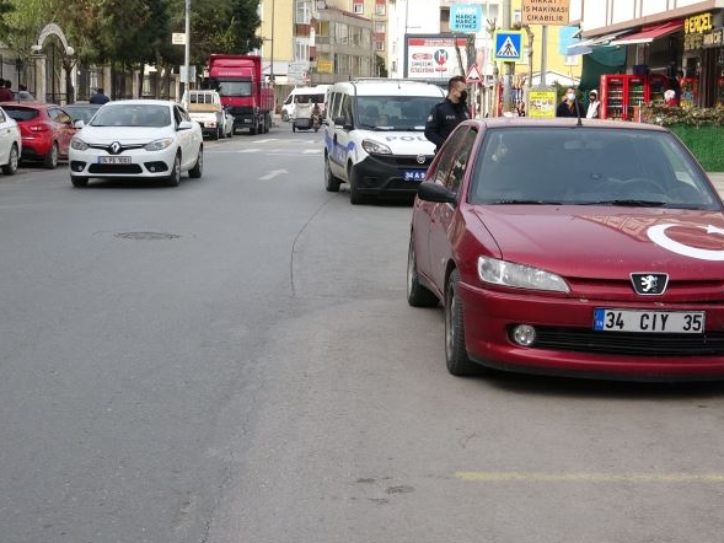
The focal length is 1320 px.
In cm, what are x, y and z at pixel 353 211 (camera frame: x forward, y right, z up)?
(1893, -12, 85)

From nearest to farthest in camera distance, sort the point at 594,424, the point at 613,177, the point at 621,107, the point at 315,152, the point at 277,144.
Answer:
1. the point at 594,424
2. the point at 613,177
3. the point at 621,107
4. the point at 315,152
5. the point at 277,144

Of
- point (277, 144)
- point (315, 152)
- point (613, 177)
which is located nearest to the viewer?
point (613, 177)

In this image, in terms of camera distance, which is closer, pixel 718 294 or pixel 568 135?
pixel 718 294

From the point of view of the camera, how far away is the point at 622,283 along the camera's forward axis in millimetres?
6990

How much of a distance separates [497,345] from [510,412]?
418 mm

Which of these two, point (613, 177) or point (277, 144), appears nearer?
point (613, 177)

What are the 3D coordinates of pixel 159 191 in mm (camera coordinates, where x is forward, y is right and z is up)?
(21533, -3317, 1317)

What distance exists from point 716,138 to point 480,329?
1798 centimetres

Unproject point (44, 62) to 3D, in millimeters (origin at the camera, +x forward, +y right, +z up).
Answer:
(50680, -12232, 8085)

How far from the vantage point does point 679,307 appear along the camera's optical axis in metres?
6.98

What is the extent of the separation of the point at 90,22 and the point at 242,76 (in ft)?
24.9

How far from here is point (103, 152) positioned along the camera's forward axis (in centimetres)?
2146

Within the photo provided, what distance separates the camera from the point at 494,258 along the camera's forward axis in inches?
285

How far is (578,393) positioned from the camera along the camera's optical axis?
7392 mm

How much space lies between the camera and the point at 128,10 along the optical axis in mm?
54188

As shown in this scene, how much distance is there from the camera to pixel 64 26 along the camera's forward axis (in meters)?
51.9

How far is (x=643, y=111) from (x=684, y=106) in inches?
30.8

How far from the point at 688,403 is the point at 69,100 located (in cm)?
4639

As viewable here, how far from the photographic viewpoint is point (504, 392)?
739 cm

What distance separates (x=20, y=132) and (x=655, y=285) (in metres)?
23.2

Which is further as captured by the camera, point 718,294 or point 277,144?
point 277,144

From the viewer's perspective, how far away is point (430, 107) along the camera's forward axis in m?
21.3
